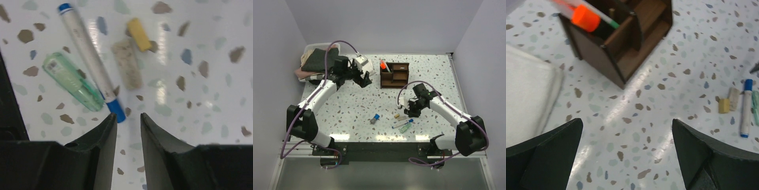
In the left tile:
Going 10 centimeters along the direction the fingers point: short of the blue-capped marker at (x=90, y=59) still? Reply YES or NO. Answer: NO
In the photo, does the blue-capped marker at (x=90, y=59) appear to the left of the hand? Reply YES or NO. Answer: YES
